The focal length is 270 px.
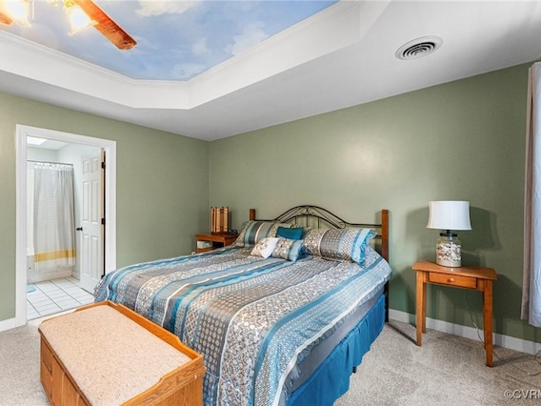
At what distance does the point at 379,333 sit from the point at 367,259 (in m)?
0.74

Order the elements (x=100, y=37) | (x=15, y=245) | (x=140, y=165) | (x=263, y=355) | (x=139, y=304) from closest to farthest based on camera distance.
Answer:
(x=263, y=355) → (x=139, y=304) → (x=100, y=37) → (x=15, y=245) → (x=140, y=165)

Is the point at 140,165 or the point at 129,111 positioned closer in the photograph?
the point at 129,111

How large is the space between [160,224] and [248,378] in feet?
11.0

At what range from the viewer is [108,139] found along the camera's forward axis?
3558 mm

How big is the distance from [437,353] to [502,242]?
1.16 m

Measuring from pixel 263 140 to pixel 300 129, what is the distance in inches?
26.7

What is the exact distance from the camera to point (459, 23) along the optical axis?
1.88 m

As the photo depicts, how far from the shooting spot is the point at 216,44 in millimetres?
2485

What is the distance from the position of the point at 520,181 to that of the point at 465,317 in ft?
4.47

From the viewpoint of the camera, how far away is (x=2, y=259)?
2718mm

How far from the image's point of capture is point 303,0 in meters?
2.00

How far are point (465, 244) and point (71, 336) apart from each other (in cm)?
331

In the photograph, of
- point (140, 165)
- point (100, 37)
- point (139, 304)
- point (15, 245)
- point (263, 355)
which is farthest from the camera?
point (140, 165)

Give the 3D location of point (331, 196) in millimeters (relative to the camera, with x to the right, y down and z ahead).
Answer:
(799, -81, 3538)

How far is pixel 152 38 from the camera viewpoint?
7.71ft

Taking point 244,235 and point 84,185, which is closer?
point 244,235

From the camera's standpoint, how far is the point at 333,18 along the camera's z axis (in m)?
2.12

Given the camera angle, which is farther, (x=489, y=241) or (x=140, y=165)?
(x=140, y=165)

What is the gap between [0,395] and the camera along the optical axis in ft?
5.73

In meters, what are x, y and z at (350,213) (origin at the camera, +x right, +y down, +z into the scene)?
(0.99, 0.14, 3.38)

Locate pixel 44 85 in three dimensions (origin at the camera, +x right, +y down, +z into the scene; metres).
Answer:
(-2.25, -1.17, 2.55)

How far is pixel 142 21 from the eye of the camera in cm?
214
